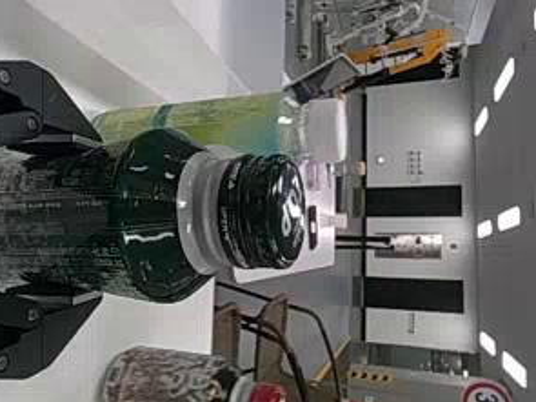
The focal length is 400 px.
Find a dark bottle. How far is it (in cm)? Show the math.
Position in the image: (177, 393)
Opposite edges: (100, 391), (284, 391)
Size in the image = 284 - 100 = 184 px
Actual size ≈ 13.6 cm
Distance = focal length * actual size / size in the image = 400 * 13.6 / 184 = 29.6 cm
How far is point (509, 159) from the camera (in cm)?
633.4
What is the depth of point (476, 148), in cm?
887.1
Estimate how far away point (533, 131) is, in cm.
524.6
